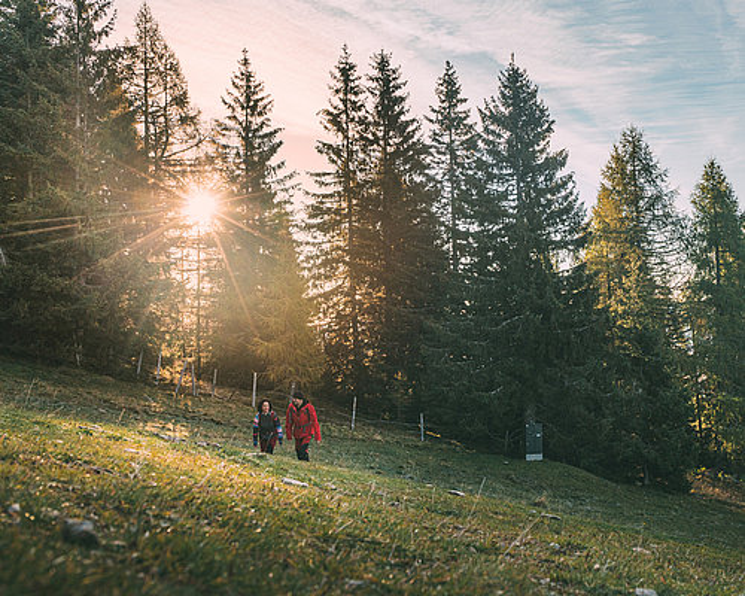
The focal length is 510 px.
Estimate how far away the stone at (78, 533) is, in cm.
305.7
